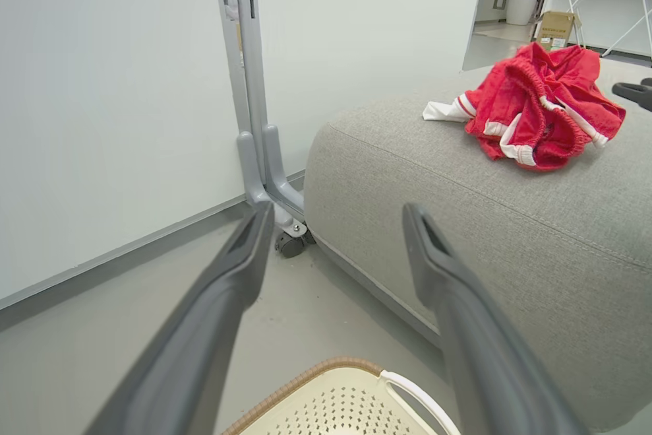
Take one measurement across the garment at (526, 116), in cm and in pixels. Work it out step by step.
True size ≈ 14.2 cm
Edge pixels: (499, 62), (552, 169)
Size in the image = √((552 - 499)² + (169 - 62)²) = 119 px
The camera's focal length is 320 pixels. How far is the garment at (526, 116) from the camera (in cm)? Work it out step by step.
Depth = focal length × true size / size in the image = 320 × 14.2 / 119 = 38.2 cm
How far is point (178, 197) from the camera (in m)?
0.689
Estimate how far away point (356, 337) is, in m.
0.575
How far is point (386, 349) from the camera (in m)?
0.557
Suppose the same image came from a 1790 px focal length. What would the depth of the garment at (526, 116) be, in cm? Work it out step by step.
Depth = focal length × true size / size in the image = 1790 × 14.2 / 119 = 213.6 cm
